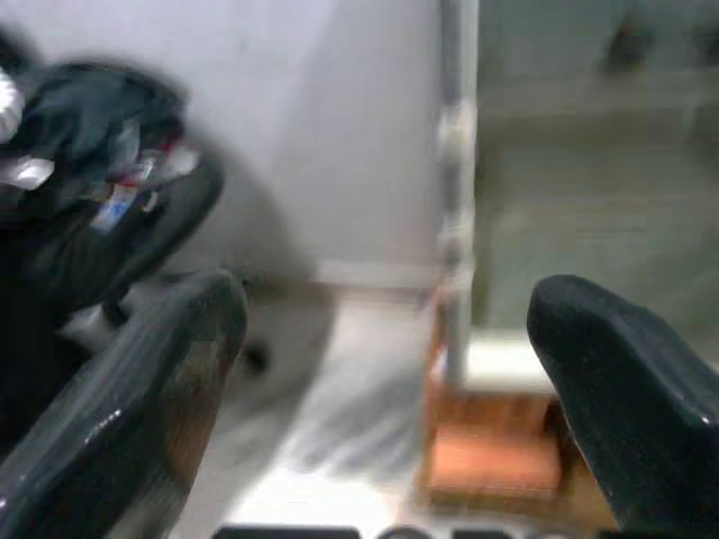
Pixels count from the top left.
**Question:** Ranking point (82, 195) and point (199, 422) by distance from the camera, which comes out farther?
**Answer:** Point (82, 195).

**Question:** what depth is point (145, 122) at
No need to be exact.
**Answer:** The camera is 82 cm from point (145, 122).

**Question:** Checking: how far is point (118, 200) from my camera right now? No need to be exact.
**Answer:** Depth: 72 cm.

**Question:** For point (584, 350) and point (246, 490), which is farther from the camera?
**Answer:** That's point (246, 490).

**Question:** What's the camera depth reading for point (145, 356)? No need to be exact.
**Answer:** Around 6 cm.

